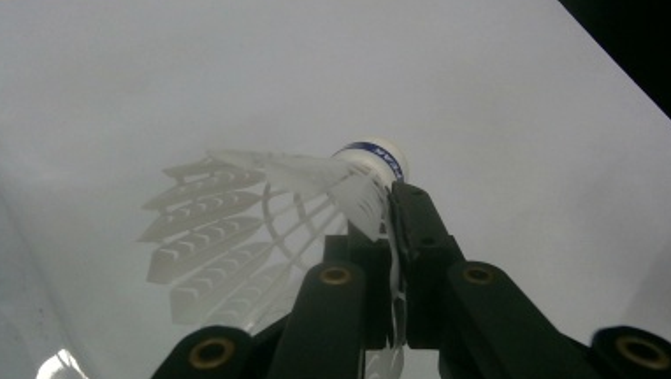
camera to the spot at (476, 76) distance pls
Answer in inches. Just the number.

12.9

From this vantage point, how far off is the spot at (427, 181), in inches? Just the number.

10.5

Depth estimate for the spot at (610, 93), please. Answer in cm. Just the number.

37.4

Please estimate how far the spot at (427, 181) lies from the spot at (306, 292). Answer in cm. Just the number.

21.1

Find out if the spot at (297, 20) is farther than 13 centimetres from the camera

Yes

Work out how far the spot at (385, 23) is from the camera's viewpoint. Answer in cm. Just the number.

31.9

